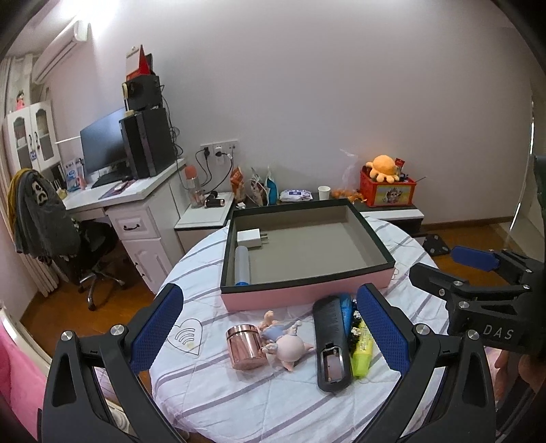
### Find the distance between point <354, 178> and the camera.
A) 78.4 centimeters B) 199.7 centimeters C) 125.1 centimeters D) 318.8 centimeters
C)

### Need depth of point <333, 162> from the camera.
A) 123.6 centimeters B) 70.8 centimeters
A)

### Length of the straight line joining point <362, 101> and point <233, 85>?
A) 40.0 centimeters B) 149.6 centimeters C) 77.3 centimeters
C)

